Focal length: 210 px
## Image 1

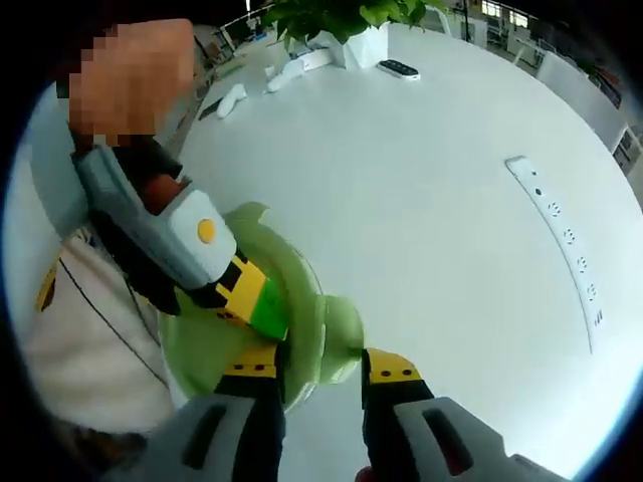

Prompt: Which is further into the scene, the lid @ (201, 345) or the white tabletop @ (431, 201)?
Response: Probably the white tabletop.

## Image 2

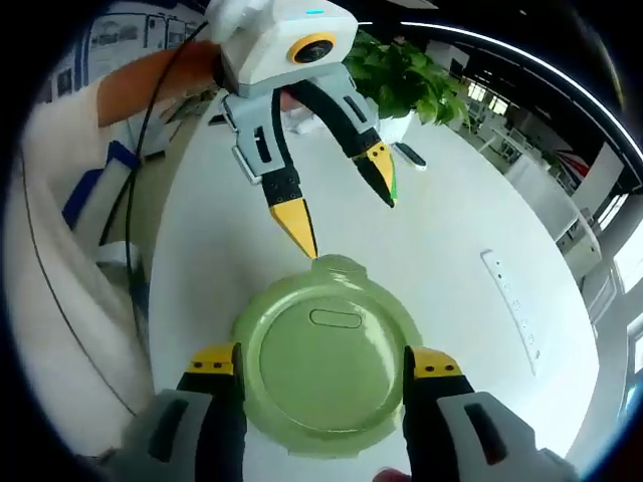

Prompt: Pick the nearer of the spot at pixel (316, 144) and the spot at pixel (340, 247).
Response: That would be the spot at pixel (340, 247).

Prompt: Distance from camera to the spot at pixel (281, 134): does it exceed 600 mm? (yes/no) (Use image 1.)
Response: no

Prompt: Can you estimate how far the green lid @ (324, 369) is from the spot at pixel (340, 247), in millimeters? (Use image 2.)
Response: About 190 mm, straight-line.

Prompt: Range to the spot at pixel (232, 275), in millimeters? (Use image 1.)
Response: Close to 79 mm.

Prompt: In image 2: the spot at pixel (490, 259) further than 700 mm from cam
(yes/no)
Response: no

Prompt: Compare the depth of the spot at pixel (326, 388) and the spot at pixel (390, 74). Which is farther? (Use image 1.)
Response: the spot at pixel (390, 74)

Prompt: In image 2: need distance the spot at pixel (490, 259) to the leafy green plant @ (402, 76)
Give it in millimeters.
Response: Just about 445 mm.

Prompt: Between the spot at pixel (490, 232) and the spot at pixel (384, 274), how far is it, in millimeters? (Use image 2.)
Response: That's roughly 338 mm.

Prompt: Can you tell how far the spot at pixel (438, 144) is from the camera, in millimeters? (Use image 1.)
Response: Maybe 237 mm.

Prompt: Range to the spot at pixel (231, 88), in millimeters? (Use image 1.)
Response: Roughly 428 mm.

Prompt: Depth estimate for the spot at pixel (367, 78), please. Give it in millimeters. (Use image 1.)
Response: Maybe 352 mm.

